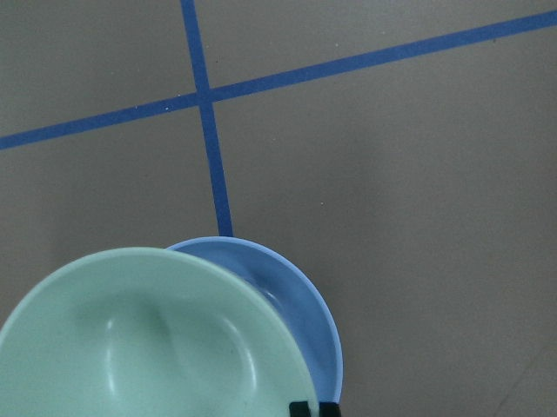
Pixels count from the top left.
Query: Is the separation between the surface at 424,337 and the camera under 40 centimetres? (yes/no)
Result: Yes
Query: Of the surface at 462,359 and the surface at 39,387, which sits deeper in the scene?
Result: surface at 462,359
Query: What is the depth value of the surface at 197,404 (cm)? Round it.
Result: 20
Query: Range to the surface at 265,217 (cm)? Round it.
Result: 27
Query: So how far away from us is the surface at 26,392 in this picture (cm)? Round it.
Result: 17
